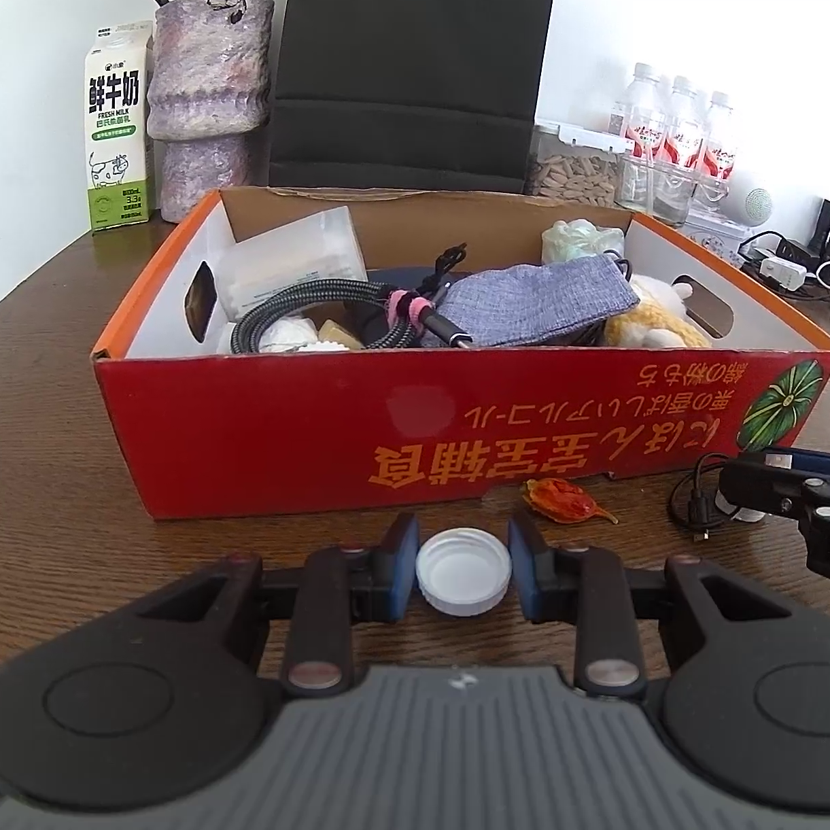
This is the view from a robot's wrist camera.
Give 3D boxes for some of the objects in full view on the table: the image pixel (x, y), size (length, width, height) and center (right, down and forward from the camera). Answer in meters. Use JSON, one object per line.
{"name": "dried red chili pepper", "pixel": [561, 501], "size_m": [0.040, 0.013, 0.015], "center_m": [0.060, 0.037, 0.189]}

